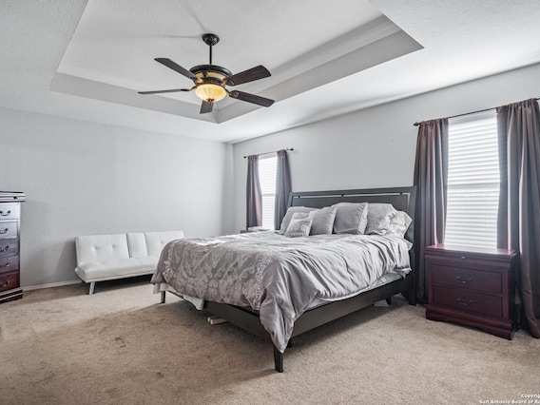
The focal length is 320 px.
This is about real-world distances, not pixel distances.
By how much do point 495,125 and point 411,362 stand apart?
102 inches

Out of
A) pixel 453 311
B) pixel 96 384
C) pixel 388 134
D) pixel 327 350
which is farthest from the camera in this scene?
pixel 388 134

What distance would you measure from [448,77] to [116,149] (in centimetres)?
485

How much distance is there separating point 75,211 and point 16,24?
3.08m

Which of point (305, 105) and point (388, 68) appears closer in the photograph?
point (388, 68)

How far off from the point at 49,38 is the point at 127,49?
90 centimetres

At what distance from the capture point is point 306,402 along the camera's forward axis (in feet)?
6.12

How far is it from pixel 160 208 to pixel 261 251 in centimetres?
375

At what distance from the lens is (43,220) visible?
449cm

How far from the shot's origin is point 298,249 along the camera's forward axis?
2.67 meters

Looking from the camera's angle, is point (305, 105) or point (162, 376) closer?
point (162, 376)

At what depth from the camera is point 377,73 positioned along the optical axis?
3359 mm

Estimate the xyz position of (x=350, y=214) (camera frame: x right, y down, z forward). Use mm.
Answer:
(1009, 151, 4034)

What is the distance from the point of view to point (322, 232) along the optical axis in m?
4.06

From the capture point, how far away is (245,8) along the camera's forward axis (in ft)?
8.89

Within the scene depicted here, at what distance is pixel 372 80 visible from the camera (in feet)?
11.6

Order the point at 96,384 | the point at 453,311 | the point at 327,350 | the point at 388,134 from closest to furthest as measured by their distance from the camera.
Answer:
1. the point at 96,384
2. the point at 327,350
3. the point at 453,311
4. the point at 388,134

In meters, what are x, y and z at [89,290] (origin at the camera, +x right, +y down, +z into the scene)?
(-2.46, 1.20, 4.21)

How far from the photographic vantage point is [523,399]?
1.93 metres

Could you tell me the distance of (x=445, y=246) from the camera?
3.38m

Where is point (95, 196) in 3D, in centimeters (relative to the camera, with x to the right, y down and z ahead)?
(-283, -10, 500)

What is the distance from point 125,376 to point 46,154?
3862mm

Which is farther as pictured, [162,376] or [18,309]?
[18,309]
